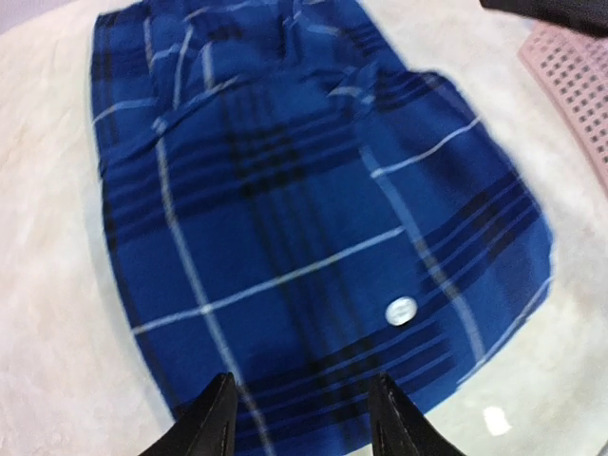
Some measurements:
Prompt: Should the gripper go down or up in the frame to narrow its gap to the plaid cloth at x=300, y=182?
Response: Up.

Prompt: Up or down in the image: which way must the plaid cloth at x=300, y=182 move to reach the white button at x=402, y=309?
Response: Down.

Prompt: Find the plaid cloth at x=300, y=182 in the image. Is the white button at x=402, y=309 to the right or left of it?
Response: Right.

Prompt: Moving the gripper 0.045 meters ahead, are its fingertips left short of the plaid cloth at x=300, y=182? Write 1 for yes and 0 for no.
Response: 1

